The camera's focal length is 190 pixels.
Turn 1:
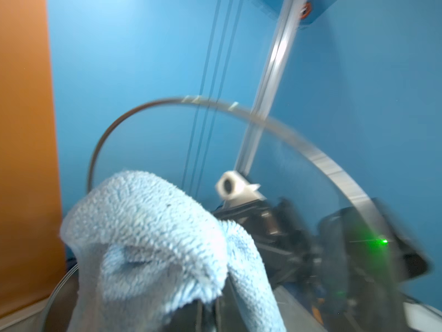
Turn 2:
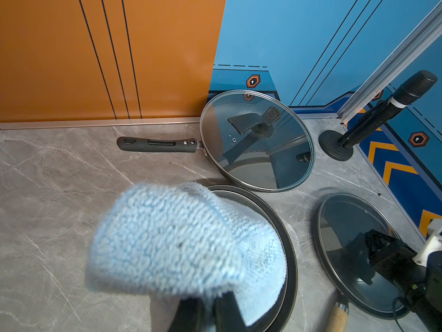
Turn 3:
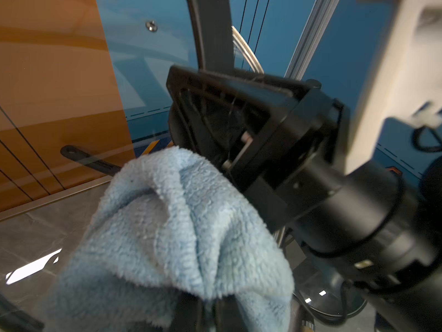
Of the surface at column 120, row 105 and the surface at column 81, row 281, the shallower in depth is the surface at column 81, row 281.
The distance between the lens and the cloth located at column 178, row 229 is seven centimetres.
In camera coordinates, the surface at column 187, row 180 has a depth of eight centimetres.
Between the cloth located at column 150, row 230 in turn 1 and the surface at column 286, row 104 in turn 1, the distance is sixty-seven centimetres.
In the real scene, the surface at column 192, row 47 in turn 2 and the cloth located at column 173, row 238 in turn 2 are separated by forty-seven centimetres, point to point.
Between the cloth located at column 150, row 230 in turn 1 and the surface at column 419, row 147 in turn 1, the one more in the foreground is the cloth located at column 150, row 230 in turn 1.
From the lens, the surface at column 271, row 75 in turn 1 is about sixty-five centimetres away.
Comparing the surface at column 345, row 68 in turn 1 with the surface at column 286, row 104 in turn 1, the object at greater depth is the surface at column 286, row 104 in turn 1.
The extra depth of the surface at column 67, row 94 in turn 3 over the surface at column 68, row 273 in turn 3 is twenty-eight centimetres.
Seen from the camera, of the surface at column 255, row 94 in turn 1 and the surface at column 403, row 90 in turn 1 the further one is the surface at column 255, row 94 in turn 1.
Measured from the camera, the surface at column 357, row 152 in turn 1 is fifty-three centimetres away.
